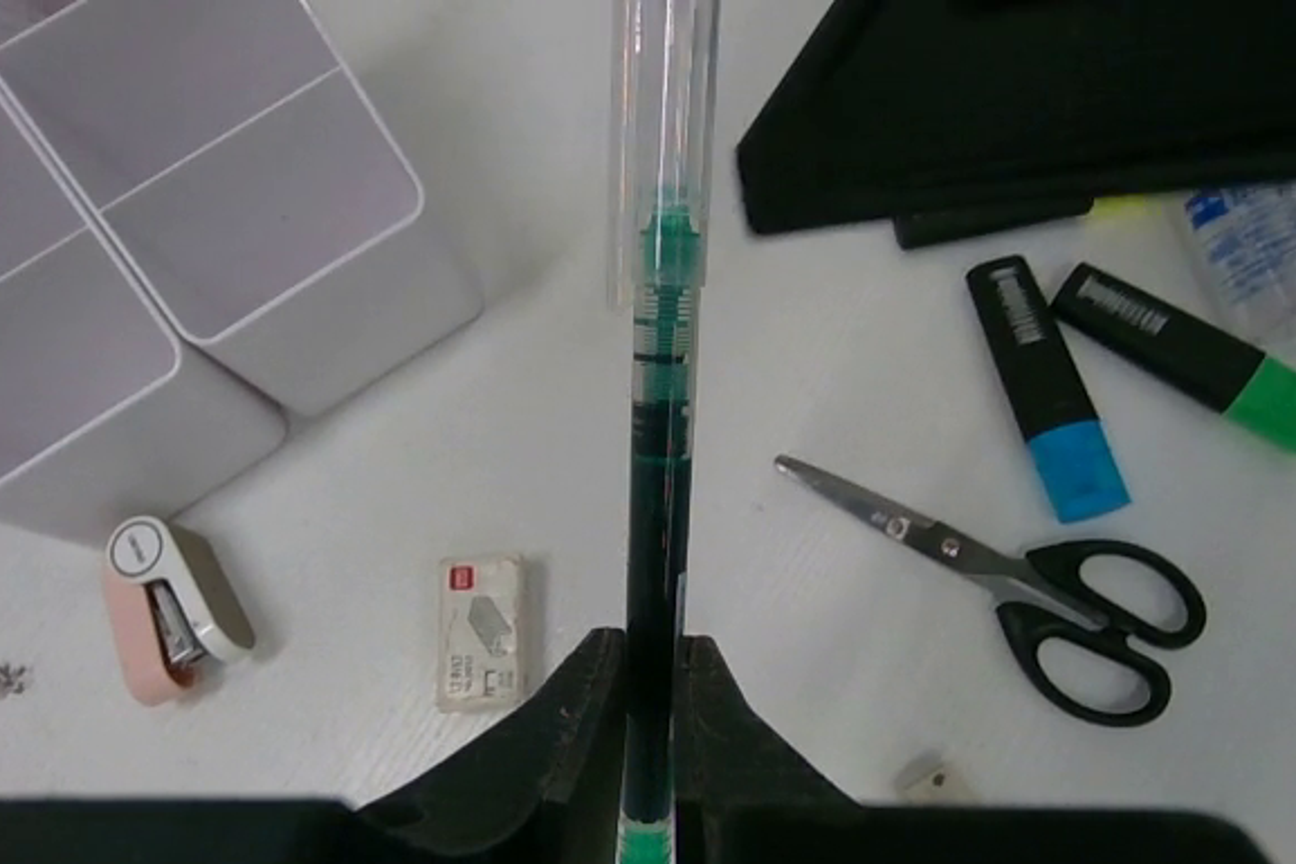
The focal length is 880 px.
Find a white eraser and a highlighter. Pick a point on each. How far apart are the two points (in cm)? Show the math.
White eraser: at (481, 656), depth ≈ 30.8 cm
Highlighter: at (1236, 380), depth ≈ 30.4 cm
Offset in the image plane ≈ 28.1 cm
Depth offset = 30.8 - 30.4 = 0.4 cm
Total distance = √(offset in the image plane² + depth offset²) = √(28.1² + 0.4²) = 28.1 cm
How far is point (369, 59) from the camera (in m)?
0.393
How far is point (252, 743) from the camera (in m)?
0.324
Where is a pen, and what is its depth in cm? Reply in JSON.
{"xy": [668, 39], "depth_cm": 11.4}
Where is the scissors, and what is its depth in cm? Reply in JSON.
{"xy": [1045, 600], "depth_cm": 30.3}
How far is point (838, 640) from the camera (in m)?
0.312
